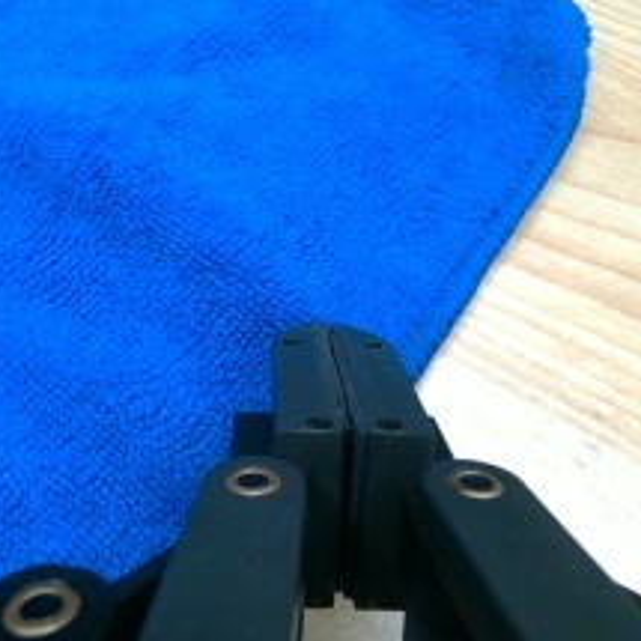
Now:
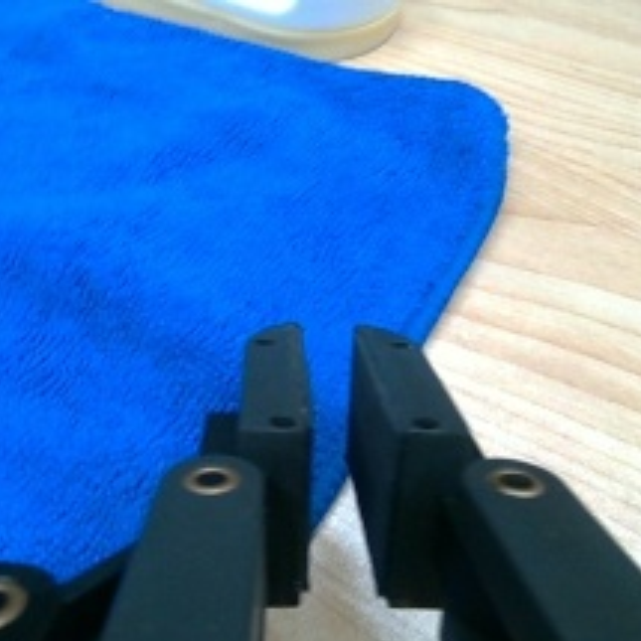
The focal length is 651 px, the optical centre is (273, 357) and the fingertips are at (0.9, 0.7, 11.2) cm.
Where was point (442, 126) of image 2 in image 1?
[516, 33]
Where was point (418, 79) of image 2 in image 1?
out of view
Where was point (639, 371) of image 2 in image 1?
out of view
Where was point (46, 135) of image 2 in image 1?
[64, 11]
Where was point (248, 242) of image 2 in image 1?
[290, 149]
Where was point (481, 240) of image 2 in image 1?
[554, 163]
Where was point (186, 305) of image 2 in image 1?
[218, 212]
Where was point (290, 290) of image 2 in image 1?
[335, 206]
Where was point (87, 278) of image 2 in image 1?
[107, 171]
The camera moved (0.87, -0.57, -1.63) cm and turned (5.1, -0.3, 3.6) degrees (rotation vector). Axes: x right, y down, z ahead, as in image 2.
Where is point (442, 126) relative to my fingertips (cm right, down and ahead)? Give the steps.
Match in image 1: (516, 33)
Lens distortion: small
With the camera's turn undone = (516, 33) rotated by (-5.1, 0.3, -3.6) degrees = (492, 88)
Parallax in x = 492 - 442 = 50 px
Pixels from centre = 492 - 273 = 219 px
Depth = (focal length * move right - pixels from centre * move ahead) / parallax = (651 * 0.87 - 219 * (-1.63)) / 50 = (566.37 - (-356.97)) / 50 = 923.34 / 50 = 18.5 cm
Right of the camera = (x - centre x) * depth / focal length = (442 - 273) * 18.5 / 651 = 4.8 cm
Down from the camera = (y - centre y) * depth / focal length = (126 - 357) * 18.5 / 651 = -6.6 cm
From the fingertips = (right, down, depth) - fingertips = (4.8, -6.6, 18.5) - (0.9, 0.7, 11.2) = (3.9, -7.3, 7.3) cm
Between the fingers? no
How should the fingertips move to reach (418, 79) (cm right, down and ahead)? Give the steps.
Match in image 1: out of view, so can't triangulate
Estimated depth: about 19.9 cm
Right of the camera = (x - centre x) * depth / focal length = (418 - 273) * 19.9 / 651 = 4.4 cm
Down from the camera = (y - centre y) * depth / focal length = (79 - 357) * 19.9 / 651 = -8.5 cm
From the fingertips = (right, down, depth) - fingertips = (4.4, -8.5, 19.9) - (0.9, 0.7, 11.2) = (3.5, -9.2, 8.7) cm
Between the fingers? no
